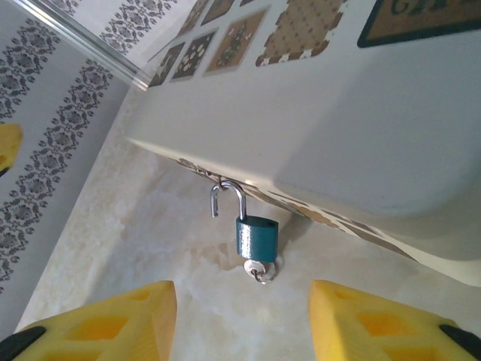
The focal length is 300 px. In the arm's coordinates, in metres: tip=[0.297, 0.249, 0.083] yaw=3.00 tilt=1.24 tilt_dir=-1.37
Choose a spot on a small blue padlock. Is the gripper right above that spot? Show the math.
Small blue padlock: at (256, 237)
Where the gripper would land: (242, 295)
Gap right in the picture ~ -0.034 m (measured in the arm's xy plane; from this camera angle, the point appears right of the landing spot)
Gap up in the picture ~ 0.050 m
Picture right, in the arm's axes = (cos(yaw), sin(yaw)) = (cos(3.00), sin(3.00)) = (-0.990, 0.141)
Picture up, in the arm's axes = (-sin(yaw), cos(yaw)) = (-0.141, -0.990)
Move = gap right * picture right + gap up * picture up = -0.034 * (-0.990, 0.141) + 0.050 * (-0.141, -0.990) = (0.027, -0.054) m
Goal = tip + move = (0.297, 0.249) + (0.027, -0.054) = (0.324, 0.195) m
Length of the move = sqrt(0.027**2 + (-0.054)**2) = 0.060 m
Lined up (within 0.02 m)? 0.060 >= 0.02, so no
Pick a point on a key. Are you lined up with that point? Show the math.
Key: at (259, 269)
Where the gripper would land: (242, 295)
Gap right in the picture ~ -0.051 m (measured in the arm's xy plane; from this camera angle, the point appears right of the landing spot)
Gap up in the picture ~ 0.041 m
Picture right, in the arm's axes = (cos(yaw), sin(yaw)) = (cos(3.00), sin(3.00)) = (-0.990, 0.141)
Picture up, in the arm's axes = (-sin(yaw), cos(yaw)) = (-0.141, -0.990)
Move = gap right * picture right + gap up * picture up = -0.051 * (-0.990, 0.141) + 0.041 * (-0.141, -0.990) = (0.045, -0.048) m
Goal = tip + move = (0.297, 0.249) + (0.045, -0.048) = (0.342, 0.201) m
Length of the move = sqrt(0.045**2 + (-0.048)**2) = 0.066 m
Lined up (within 0.02 m)? 0.066 >= 0.02, so no
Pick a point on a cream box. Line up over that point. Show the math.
Cream box: at (353, 128)
Where the gripper would land: (242, 295)
Gap right in the picture ~ 0.050 m
Gap up in the picture ~ 0.028 m
Picture right, in the arm's axes = (cos(yaw), sin(yaw)) = (cos(3.00), sin(3.00)) = (-0.990, 0.141)
Picture up, in the arm's axes = (-sin(yaw), cos(yaw)) = (-0.141, -0.990)
Move = gap right * picture right + gap up * picture up = 0.050 * (-0.990, 0.141) + 0.028 * (-0.141, -0.990) = (-0.053, -0.021) m
Goal = tip + move = (0.297, 0.249) + (-0.053, -0.021) = (0.244, 0.228) m
Length of the move = sqrt((-0.053)**2 + (-0.021)**2) = 0.057 m
Already lined up (within 0.02 m)? 0.057 >= 0.02, so no
